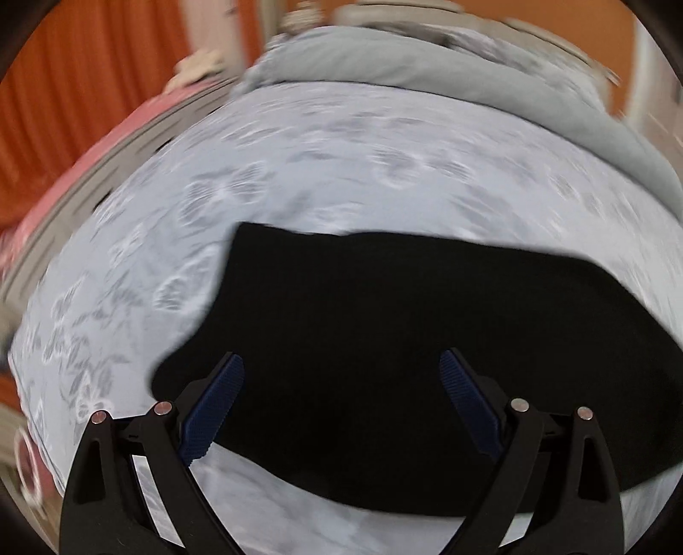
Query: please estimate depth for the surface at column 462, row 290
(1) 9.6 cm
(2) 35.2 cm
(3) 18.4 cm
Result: 3
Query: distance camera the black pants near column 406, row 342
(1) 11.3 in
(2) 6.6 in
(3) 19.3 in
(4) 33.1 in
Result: 2
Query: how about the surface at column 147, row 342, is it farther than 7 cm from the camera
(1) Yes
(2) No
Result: 1
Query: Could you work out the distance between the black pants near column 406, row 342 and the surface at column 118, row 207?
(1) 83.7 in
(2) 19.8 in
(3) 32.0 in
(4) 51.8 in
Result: 2
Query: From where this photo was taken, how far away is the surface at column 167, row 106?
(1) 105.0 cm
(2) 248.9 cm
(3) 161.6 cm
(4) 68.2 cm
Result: 1
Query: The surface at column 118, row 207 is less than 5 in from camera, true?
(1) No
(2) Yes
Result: 1
